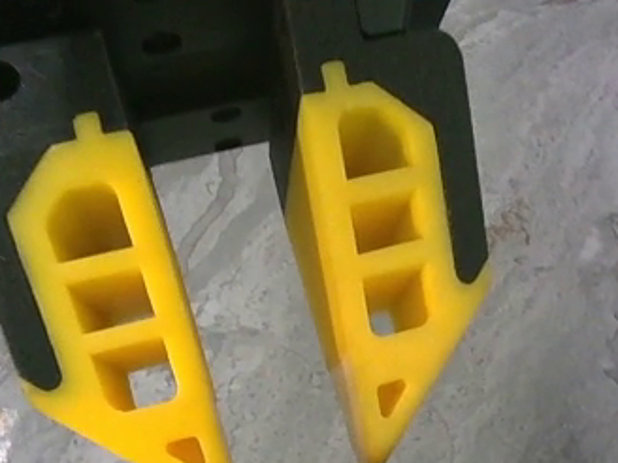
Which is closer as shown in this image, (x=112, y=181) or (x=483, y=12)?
(x=112, y=181)

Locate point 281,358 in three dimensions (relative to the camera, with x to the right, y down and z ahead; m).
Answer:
(-0.010, 0.049, 0.281)

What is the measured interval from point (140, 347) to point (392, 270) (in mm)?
40

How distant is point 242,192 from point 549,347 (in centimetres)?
14.9

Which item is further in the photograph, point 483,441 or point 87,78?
point 483,441

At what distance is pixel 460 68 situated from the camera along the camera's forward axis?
0.118 meters

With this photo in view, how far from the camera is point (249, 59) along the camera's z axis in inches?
5.41

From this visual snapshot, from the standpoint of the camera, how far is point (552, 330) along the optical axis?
0.307 meters

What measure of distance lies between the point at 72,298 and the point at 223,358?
0.173 metres

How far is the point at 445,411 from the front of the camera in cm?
27.5

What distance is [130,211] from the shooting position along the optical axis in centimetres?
10.9

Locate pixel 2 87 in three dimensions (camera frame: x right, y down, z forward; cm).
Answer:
(-4.6, -2.1, 11.6)

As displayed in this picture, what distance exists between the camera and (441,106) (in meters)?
0.117

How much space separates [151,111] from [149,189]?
40 mm

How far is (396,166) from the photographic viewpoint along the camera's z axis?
120 millimetres

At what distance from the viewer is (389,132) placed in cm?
11.7

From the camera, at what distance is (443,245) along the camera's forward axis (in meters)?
0.117

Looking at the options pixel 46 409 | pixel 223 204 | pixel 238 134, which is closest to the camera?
pixel 46 409

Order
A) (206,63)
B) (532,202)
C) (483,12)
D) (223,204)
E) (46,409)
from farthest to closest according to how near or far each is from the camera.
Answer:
1. (483,12)
2. (532,202)
3. (223,204)
4. (206,63)
5. (46,409)

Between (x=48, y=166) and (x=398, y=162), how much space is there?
53mm

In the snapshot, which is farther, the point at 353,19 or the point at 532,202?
the point at 532,202

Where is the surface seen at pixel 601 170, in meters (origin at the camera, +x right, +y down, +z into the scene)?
(0.151, -0.031, 0.377)

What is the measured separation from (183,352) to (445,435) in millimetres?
184
